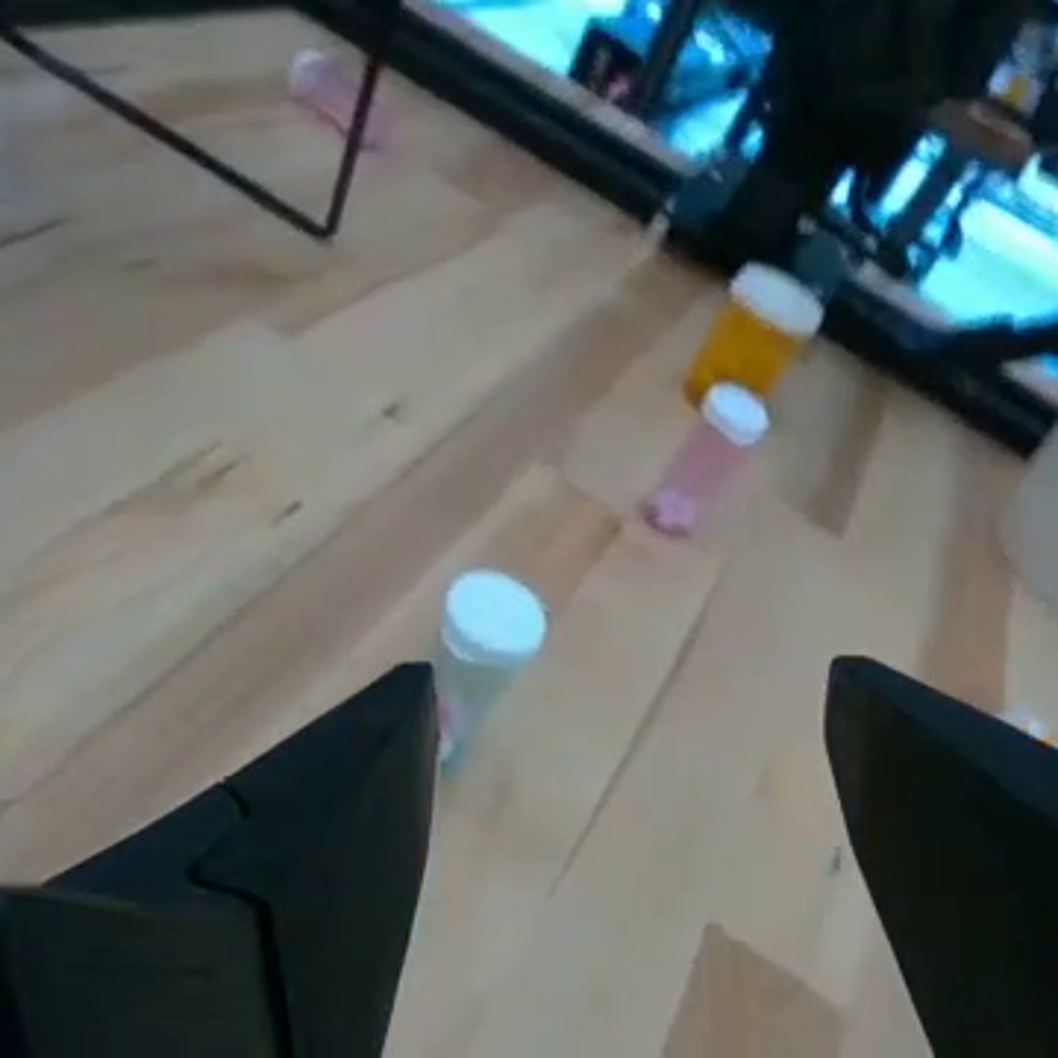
**Question:** To bring the orange bottle seen at (765, 324) horizontally closer to the white cap seen at (492, 612), is moving it rightward in the image the wrong way?
Options: no | yes
**Answer:** yes

**Question:** A hand sweeping in sideways from the right side of the frame would come level with which one first, the white cap seen at (492, 612) or the small pink medicine bottle seen at (733, 421)?
Options: the white cap | the small pink medicine bottle
**Answer:** the small pink medicine bottle

**Question:** If you swept your eyes up from the bottom edge of the picture, which of the white cap seen at (492, 612) or the small pink medicine bottle seen at (733, 421) would you come to first?
Options: the white cap | the small pink medicine bottle
**Answer:** the white cap

**Question:** If the white cap seen at (492, 612) is ranked as more distant from the camera than the small pink medicine bottle seen at (733, 421), is that ranking correct or wrong?
Options: wrong | correct
**Answer:** wrong

**Question:** To bring the camera into contact with one of the orange bottle seen at (765, 324) or the white cap seen at (492, 612), which needs less travel?
Options: the white cap | the orange bottle
**Answer:** the white cap

